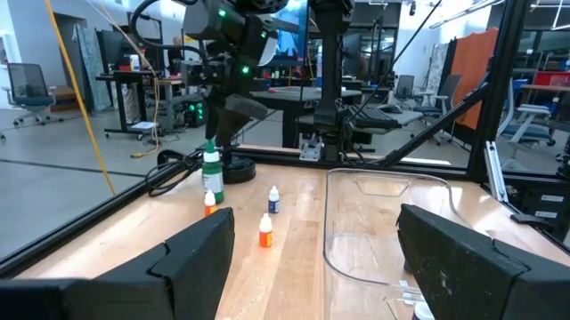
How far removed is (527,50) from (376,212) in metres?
5.615

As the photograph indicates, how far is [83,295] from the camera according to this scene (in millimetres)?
38

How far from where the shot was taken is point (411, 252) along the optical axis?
9.5cm

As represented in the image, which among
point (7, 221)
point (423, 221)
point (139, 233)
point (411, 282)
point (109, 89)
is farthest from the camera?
point (109, 89)

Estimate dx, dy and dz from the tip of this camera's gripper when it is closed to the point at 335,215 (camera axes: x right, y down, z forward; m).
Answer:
(0.077, 0.077, 0.419)

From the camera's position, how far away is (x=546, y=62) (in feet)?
14.322

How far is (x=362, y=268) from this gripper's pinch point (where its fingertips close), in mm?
316

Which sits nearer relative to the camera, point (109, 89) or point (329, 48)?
point (329, 48)

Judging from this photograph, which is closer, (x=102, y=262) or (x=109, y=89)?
(x=102, y=262)

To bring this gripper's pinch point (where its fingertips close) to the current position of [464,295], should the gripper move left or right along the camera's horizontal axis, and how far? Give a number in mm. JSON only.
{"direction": "right", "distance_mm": 34}

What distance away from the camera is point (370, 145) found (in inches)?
41.87

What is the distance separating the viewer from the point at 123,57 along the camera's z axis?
432.7 centimetres

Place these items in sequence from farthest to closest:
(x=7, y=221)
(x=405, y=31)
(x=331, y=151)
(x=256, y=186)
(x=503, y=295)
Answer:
1. (x=405, y=31)
2. (x=7, y=221)
3. (x=331, y=151)
4. (x=256, y=186)
5. (x=503, y=295)

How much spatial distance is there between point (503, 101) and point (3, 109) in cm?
642.5

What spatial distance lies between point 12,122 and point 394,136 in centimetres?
600.9

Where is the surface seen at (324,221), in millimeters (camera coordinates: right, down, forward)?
(65, 102, 504)

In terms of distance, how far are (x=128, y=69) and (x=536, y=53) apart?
6.129 metres

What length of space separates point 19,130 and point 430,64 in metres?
6.539

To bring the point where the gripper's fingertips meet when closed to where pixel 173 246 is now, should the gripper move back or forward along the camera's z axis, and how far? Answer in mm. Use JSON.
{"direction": "back", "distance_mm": 37}

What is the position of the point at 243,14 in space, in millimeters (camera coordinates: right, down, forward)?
(-66, -225, 434)

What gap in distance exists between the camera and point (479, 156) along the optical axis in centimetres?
69.7

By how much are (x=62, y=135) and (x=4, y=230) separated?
3053mm

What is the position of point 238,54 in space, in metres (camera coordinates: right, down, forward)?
(-0.076, -0.168, 0.444)

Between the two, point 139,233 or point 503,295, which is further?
point 139,233

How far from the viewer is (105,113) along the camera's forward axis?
204.58 inches

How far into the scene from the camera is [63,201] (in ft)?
7.761

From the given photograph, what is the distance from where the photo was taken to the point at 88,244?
0.407m
